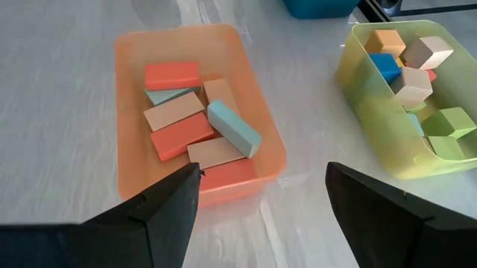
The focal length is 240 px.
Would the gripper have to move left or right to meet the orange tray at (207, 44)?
Left
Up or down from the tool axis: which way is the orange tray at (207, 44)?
Up
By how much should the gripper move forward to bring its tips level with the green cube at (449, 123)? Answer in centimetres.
Roughly 16.0 cm
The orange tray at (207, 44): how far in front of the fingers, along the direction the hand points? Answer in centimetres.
Roughly 20.1 cm
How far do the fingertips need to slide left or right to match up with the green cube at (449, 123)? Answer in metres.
0.225 m to the right
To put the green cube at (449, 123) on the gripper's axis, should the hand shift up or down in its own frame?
Down
